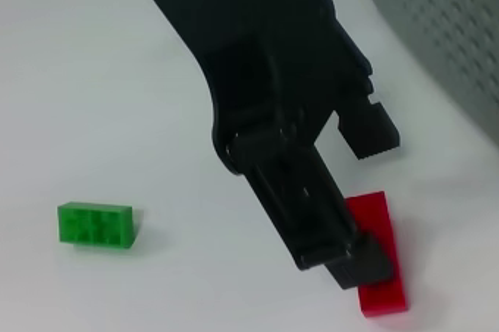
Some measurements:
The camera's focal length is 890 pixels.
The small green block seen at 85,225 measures 1.6 cm across.
